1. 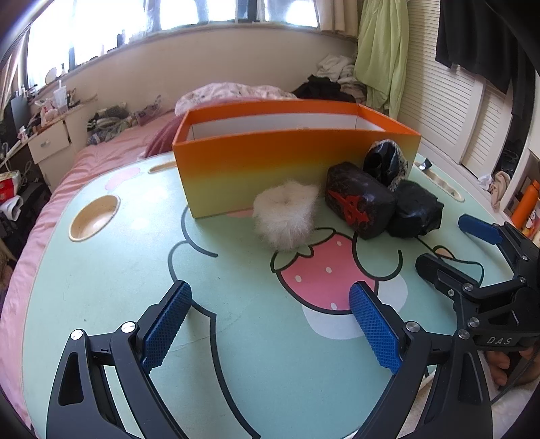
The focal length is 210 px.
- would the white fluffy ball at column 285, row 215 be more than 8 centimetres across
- no
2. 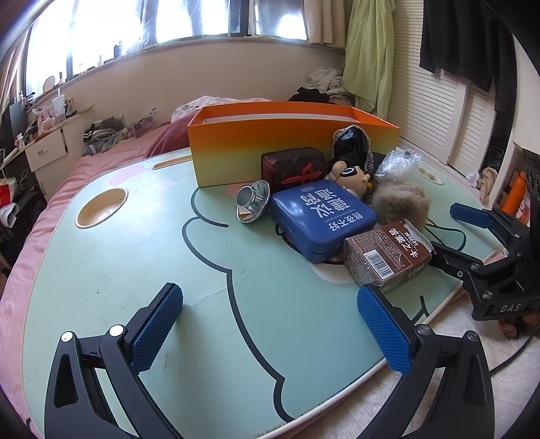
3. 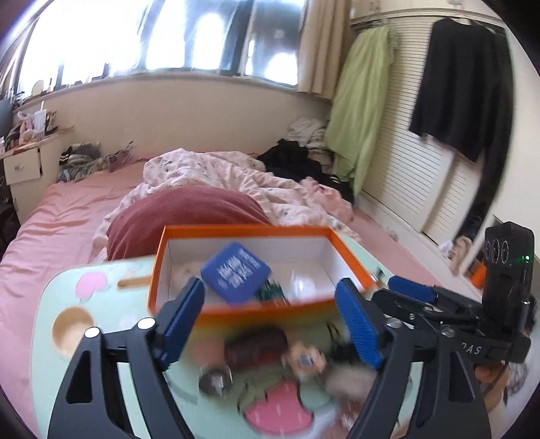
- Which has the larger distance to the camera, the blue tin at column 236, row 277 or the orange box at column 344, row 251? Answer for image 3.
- The orange box is further.
